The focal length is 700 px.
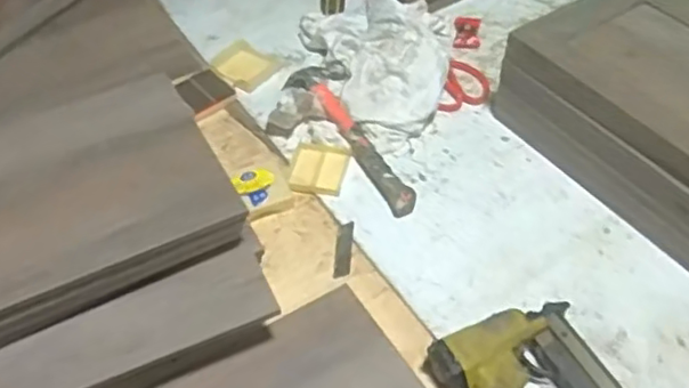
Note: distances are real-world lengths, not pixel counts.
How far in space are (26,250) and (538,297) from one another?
0.487m

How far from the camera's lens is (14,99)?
898 millimetres

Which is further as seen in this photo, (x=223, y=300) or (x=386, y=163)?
(x=386, y=163)

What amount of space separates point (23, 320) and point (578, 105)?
2.076 feet

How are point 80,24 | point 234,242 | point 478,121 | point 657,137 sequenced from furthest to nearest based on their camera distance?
point 80,24
point 478,121
point 657,137
point 234,242

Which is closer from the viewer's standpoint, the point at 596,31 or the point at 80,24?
the point at 596,31

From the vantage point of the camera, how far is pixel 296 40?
3.361ft

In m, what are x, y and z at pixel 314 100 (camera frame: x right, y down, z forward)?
(-0.038, -0.116, 0.867)

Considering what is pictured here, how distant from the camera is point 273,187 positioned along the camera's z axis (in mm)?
806

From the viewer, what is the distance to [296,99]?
0.863m

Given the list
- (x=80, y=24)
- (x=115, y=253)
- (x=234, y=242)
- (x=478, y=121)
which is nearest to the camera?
(x=115, y=253)

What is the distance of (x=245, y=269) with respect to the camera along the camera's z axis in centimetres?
66.5

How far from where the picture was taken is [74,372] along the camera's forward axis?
59.9 centimetres

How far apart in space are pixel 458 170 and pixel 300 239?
20.8cm

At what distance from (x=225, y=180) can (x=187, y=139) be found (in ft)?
0.276

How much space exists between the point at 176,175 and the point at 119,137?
3.59 inches

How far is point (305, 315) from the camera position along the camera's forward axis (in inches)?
27.49

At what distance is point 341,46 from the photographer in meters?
0.965

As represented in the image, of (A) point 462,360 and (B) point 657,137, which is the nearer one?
(A) point 462,360

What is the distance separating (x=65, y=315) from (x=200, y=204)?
0.151 m

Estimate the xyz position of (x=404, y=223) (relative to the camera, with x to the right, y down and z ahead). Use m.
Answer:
(0.067, 0.033, 0.779)

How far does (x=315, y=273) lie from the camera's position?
73.8cm

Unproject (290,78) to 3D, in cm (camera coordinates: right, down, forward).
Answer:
(-7.2, -15.4, 92.9)
